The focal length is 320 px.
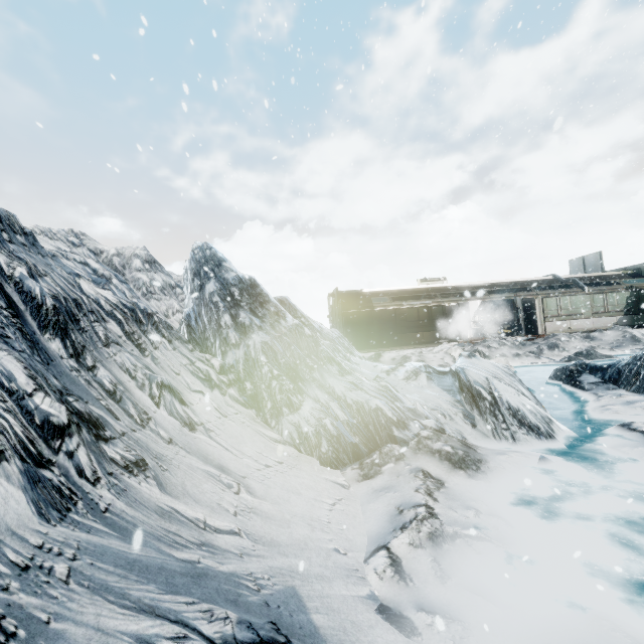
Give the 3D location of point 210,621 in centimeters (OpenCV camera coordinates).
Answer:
(-67, 180, 194)

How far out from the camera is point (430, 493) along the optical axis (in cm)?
423

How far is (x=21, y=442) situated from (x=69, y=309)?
109 inches

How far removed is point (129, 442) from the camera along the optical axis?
333 cm

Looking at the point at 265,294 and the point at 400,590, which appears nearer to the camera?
the point at 400,590

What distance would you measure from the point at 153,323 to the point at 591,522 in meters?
7.22

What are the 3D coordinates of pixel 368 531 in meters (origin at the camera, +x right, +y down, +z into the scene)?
(0.54, 2.42, 3.71)

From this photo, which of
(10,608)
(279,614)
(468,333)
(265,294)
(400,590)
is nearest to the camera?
(10,608)

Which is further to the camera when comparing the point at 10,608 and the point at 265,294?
the point at 265,294

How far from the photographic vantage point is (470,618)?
2646 mm

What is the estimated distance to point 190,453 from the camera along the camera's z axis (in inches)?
157

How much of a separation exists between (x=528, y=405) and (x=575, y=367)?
239 inches

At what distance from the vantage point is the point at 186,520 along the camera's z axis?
9.57 feet

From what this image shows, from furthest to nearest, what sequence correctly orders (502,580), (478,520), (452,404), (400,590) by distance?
(452,404), (478,520), (502,580), (400,590)

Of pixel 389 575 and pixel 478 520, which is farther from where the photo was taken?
pixel 478 520

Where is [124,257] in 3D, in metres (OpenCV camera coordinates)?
(-6.11, -2.00, 9.95)

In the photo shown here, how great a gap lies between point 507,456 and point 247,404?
4746 mm

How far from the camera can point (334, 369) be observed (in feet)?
23.1

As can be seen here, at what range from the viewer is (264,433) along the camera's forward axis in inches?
222

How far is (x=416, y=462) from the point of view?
16.6ft

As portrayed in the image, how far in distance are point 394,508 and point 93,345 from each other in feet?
14.7

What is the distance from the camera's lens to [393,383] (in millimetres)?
8188

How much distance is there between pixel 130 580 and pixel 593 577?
400cm
